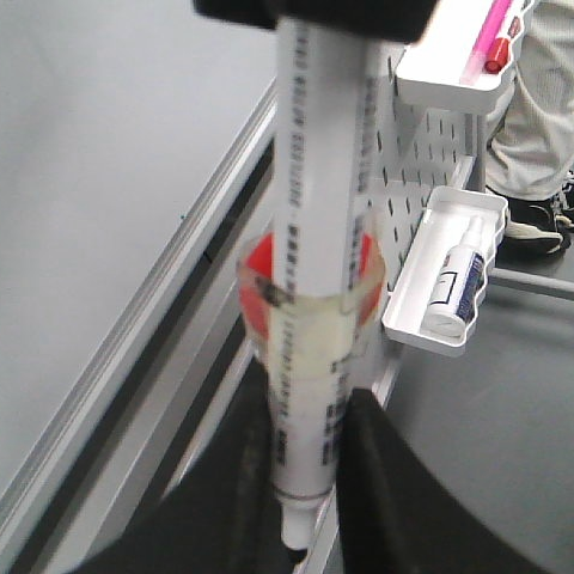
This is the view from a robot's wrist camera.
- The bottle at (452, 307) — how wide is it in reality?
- 43mm
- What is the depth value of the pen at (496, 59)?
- 497mm
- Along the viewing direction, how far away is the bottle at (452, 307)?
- 577mm
